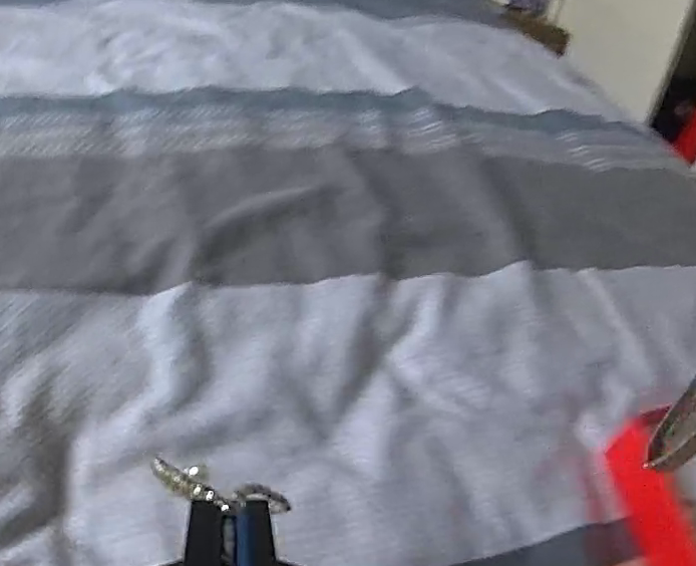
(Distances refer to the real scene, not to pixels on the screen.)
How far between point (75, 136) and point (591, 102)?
25.47 inches

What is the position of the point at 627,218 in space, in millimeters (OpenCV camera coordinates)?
(262, -65, 531)

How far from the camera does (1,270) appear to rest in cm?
30.7

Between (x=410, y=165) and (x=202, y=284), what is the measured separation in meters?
0.23

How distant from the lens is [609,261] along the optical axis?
1.518 ft

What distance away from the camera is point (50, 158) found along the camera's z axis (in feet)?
1.33

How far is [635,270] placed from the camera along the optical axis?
464mm

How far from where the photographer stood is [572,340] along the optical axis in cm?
37.2

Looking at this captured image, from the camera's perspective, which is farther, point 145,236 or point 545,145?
point 545,145

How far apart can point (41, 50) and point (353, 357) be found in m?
0.49

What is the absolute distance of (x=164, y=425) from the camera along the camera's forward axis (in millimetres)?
266

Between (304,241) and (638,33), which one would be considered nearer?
(304,241)

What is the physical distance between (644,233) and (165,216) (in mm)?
413

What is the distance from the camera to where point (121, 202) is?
0.38 meters

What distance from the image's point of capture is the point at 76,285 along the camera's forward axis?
0.31 m

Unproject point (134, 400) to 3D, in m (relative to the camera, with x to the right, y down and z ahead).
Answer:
(-0.099, 0.054, 0.270)

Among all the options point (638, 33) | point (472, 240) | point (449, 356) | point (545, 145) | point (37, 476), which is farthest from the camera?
point (638, 33)

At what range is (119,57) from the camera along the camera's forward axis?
1.874 ft

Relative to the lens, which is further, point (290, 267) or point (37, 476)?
point (290, 267)

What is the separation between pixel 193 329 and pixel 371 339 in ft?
0.32

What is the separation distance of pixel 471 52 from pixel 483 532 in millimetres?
706

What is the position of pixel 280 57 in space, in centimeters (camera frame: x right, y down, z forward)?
(-6.4, -24.1, 62.6)

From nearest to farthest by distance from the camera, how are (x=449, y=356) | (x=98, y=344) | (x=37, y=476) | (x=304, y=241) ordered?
(x=37, y=476) → (x=98, y=344) → (x=449, y=356) → (x=304, y=241)
